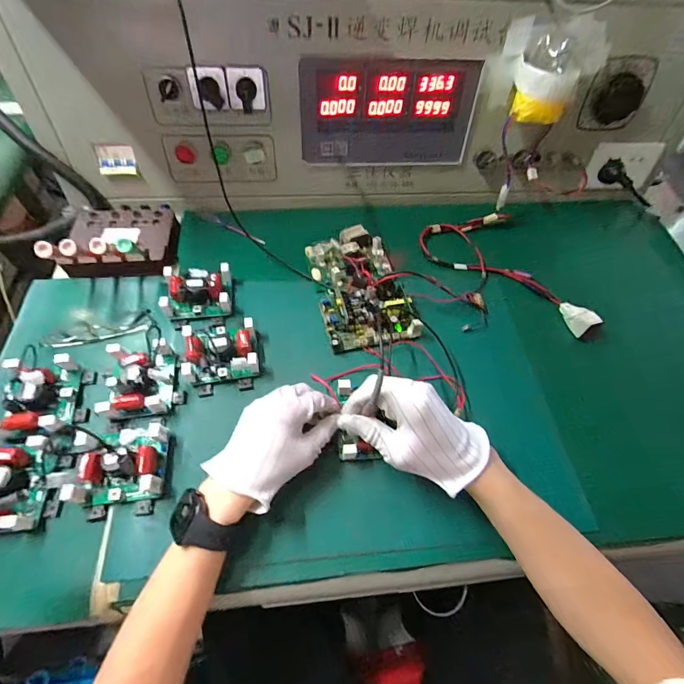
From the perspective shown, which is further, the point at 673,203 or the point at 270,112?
the point at 673,203

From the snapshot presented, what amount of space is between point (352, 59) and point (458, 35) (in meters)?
0.14

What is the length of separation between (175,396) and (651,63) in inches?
32.09

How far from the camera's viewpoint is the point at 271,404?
0.37 m

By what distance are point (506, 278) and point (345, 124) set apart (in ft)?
1.11

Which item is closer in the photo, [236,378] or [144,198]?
[236,378]

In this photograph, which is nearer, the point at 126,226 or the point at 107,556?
the point at 107,556

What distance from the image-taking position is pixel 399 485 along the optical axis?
1.298ft

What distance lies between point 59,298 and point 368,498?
48.6 cm

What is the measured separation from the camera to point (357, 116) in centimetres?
54.6

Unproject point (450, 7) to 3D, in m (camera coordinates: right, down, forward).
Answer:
(0.139, -0.429, 0.470)

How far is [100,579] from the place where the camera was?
13.42 inches

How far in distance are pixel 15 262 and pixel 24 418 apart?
36.7 centimetres

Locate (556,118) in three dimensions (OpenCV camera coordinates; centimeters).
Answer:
(31.2, -32.6, 53.4)

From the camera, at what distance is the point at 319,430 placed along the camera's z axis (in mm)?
380

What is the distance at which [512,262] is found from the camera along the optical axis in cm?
80.9

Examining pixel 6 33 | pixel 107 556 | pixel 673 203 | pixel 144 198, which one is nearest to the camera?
pixel 107 556

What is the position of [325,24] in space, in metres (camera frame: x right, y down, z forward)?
(-0.021, -0.404, 0.467)

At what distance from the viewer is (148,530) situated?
365mm

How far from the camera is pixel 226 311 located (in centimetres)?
48.7

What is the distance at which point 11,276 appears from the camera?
1.985 feet

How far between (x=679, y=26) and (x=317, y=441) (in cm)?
72.8

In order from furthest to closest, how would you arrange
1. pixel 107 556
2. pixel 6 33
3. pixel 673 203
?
pixel 673 203
pixel 6 33
pixel 107 556
